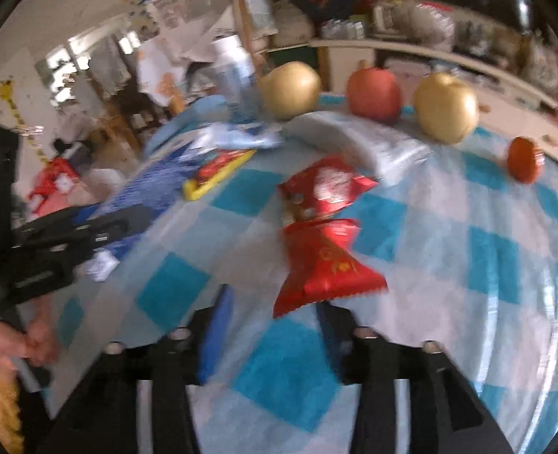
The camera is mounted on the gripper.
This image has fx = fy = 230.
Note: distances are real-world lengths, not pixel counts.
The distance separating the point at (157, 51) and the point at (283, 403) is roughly 142.6 cm.
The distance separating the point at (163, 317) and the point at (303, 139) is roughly 20.6 cm.
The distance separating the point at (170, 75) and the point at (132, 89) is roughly 27.3 cm.
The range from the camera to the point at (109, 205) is 13.7 cm.
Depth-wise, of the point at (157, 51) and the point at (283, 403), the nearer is the point at (283, 403).
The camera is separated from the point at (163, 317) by 14.6 cm.
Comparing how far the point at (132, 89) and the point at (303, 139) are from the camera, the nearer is the point at (303, 139).
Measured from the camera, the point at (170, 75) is 95.5 cm away.
